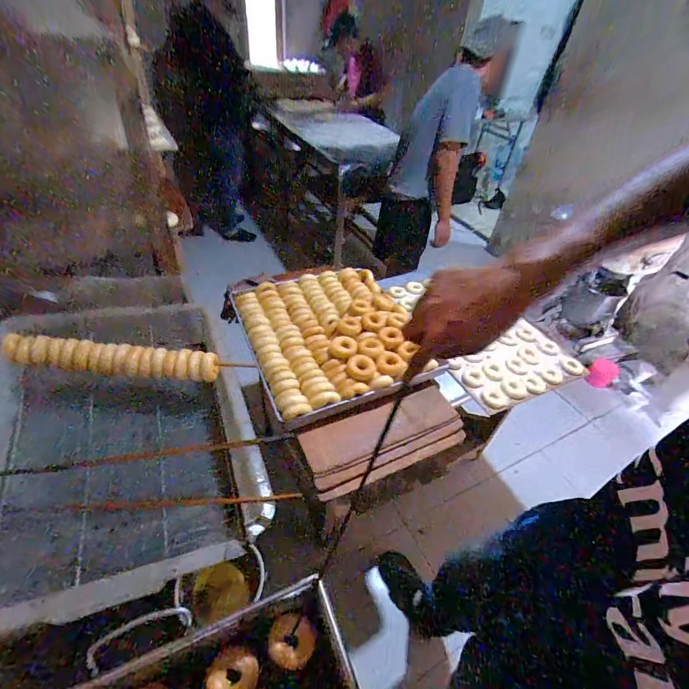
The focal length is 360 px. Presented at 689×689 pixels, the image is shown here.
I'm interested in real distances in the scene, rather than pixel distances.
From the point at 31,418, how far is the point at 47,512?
0.191 metres

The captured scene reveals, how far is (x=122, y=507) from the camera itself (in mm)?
668

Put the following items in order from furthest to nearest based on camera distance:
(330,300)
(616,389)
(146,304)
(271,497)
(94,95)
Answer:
(616,389) > (330,300) > (146,304) > (94,95) > (271,497)

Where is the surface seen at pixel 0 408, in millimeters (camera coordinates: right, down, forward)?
(-654, 123, 681)

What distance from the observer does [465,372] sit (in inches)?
39.66

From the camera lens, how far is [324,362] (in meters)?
0.926

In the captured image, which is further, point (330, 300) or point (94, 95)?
point (330, 300)

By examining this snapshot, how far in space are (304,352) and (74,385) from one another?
0.503 m

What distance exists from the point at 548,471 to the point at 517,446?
22.0 centimetres

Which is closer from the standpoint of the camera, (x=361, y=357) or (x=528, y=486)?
(x=361, y=357)

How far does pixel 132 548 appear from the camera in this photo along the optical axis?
2.104 feet

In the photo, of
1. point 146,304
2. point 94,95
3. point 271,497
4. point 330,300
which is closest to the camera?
point 271,497

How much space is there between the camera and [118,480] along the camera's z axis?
68.1 centimetres

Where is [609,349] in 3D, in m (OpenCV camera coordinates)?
(1.623, 0.029, 2.192)

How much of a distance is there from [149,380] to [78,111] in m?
0.616

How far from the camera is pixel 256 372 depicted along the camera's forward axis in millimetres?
858

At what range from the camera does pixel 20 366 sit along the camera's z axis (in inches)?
28.44

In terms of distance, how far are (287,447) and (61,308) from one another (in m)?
0.674

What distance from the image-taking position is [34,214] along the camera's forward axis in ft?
2.721

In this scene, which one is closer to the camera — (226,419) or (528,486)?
(226,419)

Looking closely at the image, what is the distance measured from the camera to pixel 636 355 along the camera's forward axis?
216.1 cm

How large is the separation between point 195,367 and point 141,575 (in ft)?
1.307

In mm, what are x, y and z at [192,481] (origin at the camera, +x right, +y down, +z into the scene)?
(-307, 277, 726)
